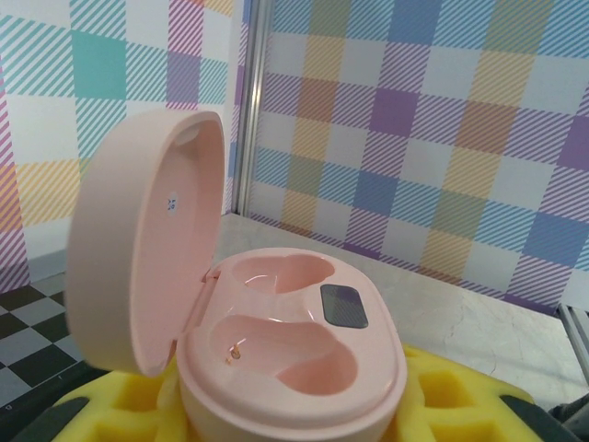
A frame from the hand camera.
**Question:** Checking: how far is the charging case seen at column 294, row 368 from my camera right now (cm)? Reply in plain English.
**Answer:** Seen from the camera, the charging case seen at column 294, row 368 lies at a depth of 6.2 centimetres.

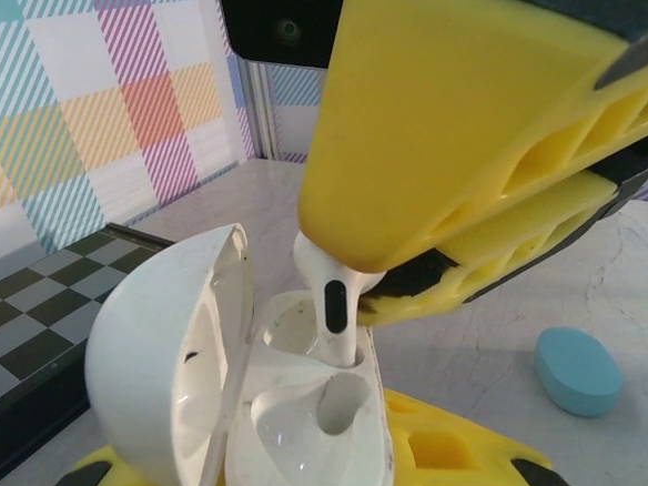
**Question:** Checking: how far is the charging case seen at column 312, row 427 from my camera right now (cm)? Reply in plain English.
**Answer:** Seen from the camera, the charging case seen at column 312, row 427 lies at a depth of 5.7 centimetres.

